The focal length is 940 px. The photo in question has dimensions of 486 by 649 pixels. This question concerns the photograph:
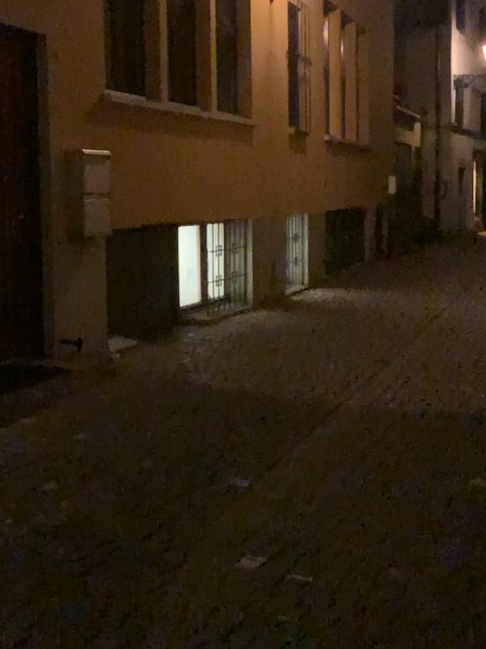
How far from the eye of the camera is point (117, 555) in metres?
3.77

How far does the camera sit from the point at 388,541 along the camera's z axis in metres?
3.89

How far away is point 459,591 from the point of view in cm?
344

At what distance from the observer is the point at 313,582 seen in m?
3.55

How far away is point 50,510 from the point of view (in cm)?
418
